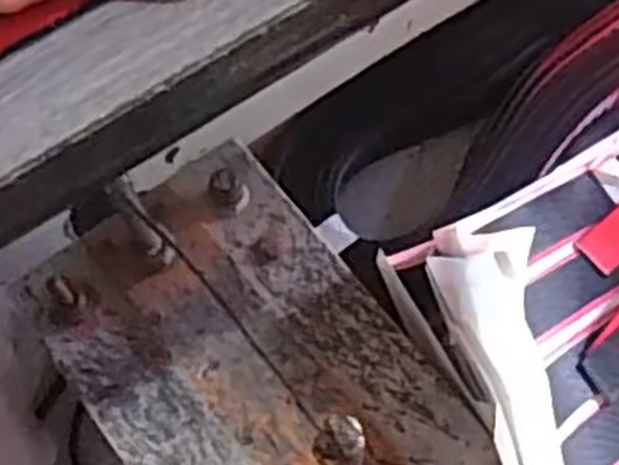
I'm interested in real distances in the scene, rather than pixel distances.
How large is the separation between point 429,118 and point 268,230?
0.182m

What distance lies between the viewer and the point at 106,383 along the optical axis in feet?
1.245

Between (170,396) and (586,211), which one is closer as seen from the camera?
(170,396)

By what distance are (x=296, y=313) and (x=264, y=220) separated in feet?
0.141

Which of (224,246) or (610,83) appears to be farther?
(610,83)

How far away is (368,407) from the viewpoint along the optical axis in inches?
14.42

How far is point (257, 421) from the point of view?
36.4 cm

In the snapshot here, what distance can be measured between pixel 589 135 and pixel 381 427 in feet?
0.828

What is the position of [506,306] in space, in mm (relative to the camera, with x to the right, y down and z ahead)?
(68, 25, 332)

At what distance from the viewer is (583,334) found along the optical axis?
470mm

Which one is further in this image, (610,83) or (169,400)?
(610,83)

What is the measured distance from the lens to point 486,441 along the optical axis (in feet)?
1.176

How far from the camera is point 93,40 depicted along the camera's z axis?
0.790 feet

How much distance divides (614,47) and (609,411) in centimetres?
20.8

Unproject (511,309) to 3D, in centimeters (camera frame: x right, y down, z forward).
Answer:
(7.0, 2.7, 33.1)

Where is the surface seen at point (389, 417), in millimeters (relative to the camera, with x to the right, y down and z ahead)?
(30, 70, 364)

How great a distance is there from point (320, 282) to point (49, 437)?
0.517ft

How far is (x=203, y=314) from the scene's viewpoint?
38.3 cm

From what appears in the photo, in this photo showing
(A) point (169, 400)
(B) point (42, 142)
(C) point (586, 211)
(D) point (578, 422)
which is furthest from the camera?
(C) point (586, 211)

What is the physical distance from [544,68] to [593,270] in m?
0.120

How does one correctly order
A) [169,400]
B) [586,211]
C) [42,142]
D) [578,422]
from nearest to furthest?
[42,142] < [169,400] < [578,422] < [586,211]

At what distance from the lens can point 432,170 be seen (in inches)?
21.23

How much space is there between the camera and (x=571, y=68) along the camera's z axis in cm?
53.6
